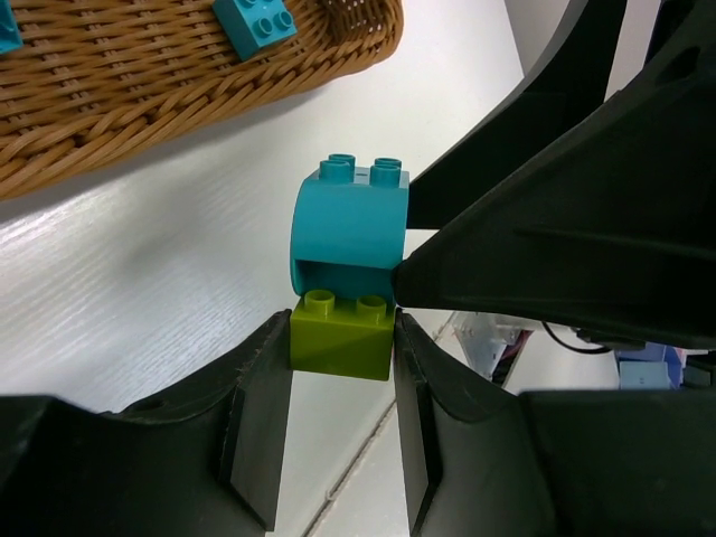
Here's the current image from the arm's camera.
For this photo, is the point at (341,96) or the point at (641,147) closer to the camera?
Between the point at (641,147) and the point at (341,96), the nearer to the camera turns out to be the point at (641,147).

How far does the camera sit from the point at (699,37)?
In this image, the depth of the point at (699,37) is roughly 8.9 cm.

Ranking the point at (54,302) and the point at (218,406) by distance from the camera, which comes out farther?
Between the point at (54,302) and the point at (218,406), the object deeper in the scene is the point at (54,302).

How far into the scene is the point at (521,156), counting from the camera?
From the lens, the point at (521,156) is about 16.8 cm away.

What's the range from the camera to the point at (411,405)?
From the viewpoint of this photo, the point at (411,405) is 9.5 cm away.

